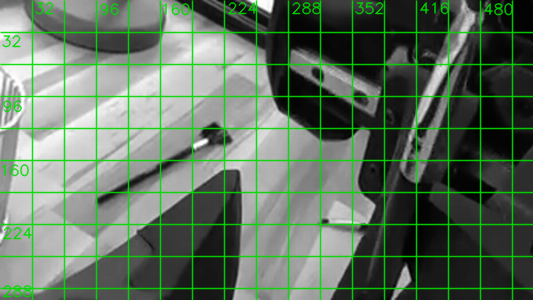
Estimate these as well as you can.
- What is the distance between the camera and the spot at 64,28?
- 49.4 centimeters
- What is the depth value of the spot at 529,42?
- 14.7 centimeters
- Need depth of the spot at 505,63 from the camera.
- 15.5 centimeters
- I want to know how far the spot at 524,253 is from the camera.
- 7.1 centimeters
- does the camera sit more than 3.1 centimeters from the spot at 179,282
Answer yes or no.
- Yes
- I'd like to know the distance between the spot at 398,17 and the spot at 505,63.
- 41.3 centimeters
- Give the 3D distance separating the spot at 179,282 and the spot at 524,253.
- 4.8 centimeters
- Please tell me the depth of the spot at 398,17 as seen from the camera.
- 54.3 centimeters
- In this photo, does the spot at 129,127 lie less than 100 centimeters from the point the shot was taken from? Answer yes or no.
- Yes
